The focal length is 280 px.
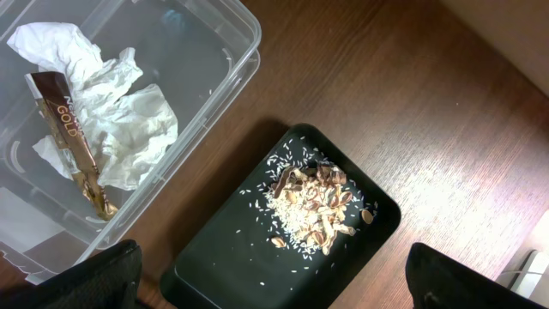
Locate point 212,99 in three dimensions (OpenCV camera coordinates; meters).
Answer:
(-0.056, -0.050, 0.260)

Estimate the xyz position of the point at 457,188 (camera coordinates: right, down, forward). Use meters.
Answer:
(0.270, 0.051, 0.402)

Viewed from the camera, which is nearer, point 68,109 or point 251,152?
point 68,109

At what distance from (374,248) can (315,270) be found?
86 mm

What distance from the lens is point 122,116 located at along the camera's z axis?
1.068ft

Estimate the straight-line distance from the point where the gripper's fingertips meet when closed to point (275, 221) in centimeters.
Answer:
28.2

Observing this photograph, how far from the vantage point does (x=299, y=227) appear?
37.2 centimetres

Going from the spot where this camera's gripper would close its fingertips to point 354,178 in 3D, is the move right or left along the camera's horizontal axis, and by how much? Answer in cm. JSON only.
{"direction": "right", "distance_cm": 10.9}

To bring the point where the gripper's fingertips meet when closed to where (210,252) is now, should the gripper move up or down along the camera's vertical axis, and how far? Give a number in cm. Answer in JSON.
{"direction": "down", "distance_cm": 9.6}

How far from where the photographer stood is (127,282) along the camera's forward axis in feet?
0.284

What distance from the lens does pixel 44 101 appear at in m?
0.279

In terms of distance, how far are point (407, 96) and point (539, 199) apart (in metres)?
0.263

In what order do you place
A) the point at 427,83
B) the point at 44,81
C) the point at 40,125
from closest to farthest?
the point at 44,81, the point at 40,125, the point at 427,83

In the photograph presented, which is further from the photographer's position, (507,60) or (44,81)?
(507,60)

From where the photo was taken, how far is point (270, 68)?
36.6 centimetres

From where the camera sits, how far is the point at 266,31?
36.4cm

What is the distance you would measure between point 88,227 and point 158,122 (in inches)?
6.37

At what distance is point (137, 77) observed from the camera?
325 millimetres

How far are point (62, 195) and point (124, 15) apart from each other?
0.237 meters

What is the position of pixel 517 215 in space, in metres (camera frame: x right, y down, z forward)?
(0.369, 0.092, 0.414)

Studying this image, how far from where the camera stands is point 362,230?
38.3cm

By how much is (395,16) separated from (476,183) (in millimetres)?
268

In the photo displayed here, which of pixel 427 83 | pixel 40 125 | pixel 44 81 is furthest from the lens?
pixel 427 83

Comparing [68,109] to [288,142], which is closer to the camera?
[68,109]

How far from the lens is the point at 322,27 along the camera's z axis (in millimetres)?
371

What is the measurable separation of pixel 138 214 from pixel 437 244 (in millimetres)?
417

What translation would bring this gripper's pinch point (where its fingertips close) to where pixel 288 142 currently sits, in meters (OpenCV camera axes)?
(0.022, -0.050, 0.271)
